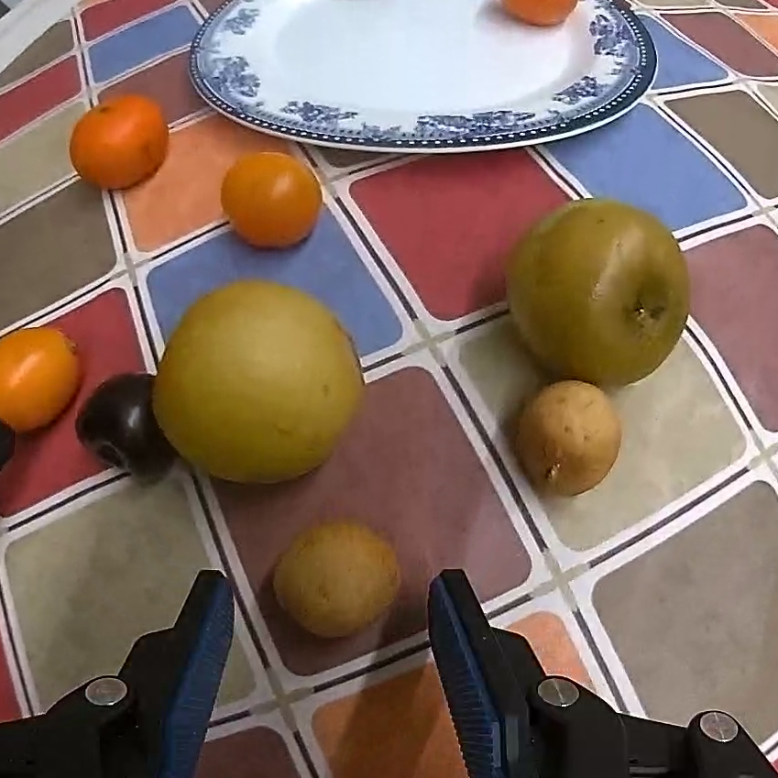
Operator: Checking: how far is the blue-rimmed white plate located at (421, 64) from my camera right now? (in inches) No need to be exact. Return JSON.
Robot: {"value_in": 8}
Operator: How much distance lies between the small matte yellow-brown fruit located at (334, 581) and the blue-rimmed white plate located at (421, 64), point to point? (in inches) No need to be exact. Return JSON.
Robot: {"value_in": 8}
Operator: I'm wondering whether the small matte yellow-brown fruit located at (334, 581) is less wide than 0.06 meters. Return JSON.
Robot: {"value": true}
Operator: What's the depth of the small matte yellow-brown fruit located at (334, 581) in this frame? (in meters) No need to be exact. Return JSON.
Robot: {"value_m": 0.12}
